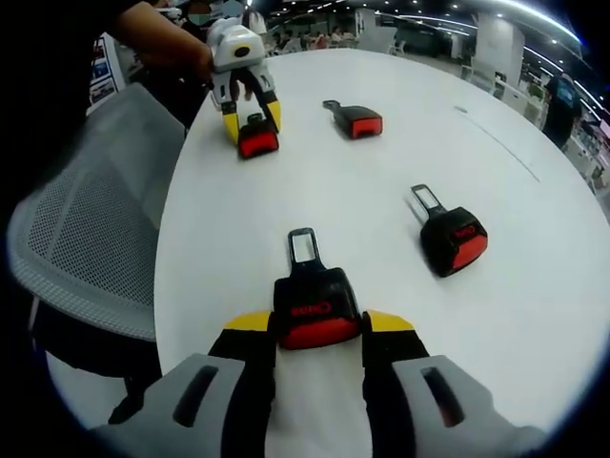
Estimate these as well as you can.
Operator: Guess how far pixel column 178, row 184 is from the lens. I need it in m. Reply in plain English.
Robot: The camera is 0.251m from pixel column 178, row 184.
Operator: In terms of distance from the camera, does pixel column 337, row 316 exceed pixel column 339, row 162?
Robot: No.
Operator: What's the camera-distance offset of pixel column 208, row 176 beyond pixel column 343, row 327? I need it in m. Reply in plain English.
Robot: By about 0.143m.
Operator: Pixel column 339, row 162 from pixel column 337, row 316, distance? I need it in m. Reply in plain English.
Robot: Roughly 0.176m.
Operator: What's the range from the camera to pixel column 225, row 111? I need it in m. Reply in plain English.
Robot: 0.240m from the camera.
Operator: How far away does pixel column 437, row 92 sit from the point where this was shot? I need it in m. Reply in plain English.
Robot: Estimated at 0.434m.
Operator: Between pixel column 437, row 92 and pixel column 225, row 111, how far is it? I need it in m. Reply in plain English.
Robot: Somewhere around 0.610m.
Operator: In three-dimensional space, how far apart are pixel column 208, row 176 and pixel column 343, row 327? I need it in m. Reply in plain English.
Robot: Looks like 0.251m.
